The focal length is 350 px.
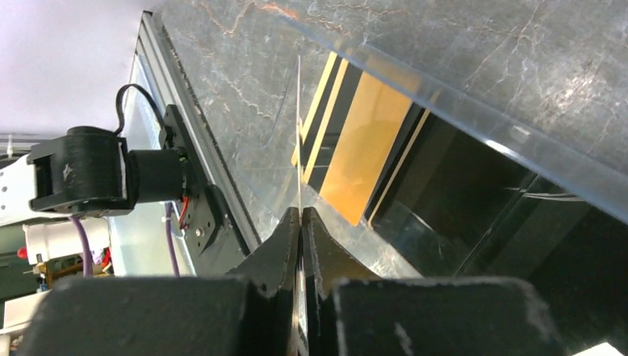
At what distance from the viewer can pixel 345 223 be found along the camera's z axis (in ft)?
0.77

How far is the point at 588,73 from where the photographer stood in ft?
0.44

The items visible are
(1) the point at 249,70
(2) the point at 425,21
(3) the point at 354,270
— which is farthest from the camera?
(1) the point at 249,70

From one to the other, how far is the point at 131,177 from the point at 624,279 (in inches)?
15.50

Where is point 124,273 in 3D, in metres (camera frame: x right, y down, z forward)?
(-0.408, 0.205, 0.738)

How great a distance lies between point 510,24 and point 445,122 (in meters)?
0.05

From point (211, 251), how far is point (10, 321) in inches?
126.17

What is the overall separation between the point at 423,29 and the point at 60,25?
578 millimetres

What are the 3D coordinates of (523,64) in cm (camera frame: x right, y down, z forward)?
(8.9, -4.9, 14.9)

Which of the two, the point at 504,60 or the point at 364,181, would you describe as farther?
the point at 364,181

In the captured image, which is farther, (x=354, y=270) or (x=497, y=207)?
(x=497, y=207)

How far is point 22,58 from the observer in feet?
1.72

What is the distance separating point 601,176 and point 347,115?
116 mm

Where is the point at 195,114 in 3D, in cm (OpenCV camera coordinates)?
(-14.3, -7.7, 41.7)

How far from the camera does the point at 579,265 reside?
4.81 inches

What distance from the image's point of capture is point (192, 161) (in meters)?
0.41

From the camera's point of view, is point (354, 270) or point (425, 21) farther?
point (425, 21)

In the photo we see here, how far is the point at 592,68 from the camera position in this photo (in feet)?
0.43

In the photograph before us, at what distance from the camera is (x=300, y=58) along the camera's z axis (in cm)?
26.1

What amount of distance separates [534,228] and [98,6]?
0.64 metres

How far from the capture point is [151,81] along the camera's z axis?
0.54 metres

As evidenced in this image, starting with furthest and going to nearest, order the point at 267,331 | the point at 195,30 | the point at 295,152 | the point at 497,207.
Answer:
the point at 195,30 > the point at 295,152 > the point at 497,207 > the point at 267,331

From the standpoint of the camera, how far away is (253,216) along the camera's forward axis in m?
0.33
